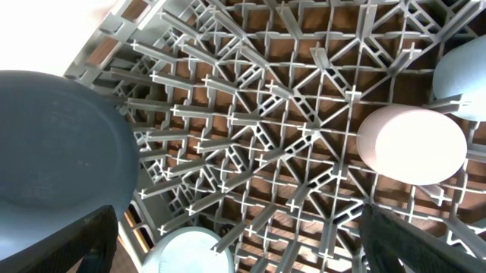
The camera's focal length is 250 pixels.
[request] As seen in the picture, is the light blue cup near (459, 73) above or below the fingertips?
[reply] above
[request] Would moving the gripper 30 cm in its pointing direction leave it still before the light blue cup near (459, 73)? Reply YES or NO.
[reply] NO
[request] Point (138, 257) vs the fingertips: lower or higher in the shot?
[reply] lower
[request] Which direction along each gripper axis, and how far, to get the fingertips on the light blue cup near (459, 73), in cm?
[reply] 18.4 cm to the right, 3.4 cm up, 13.8 cm forward
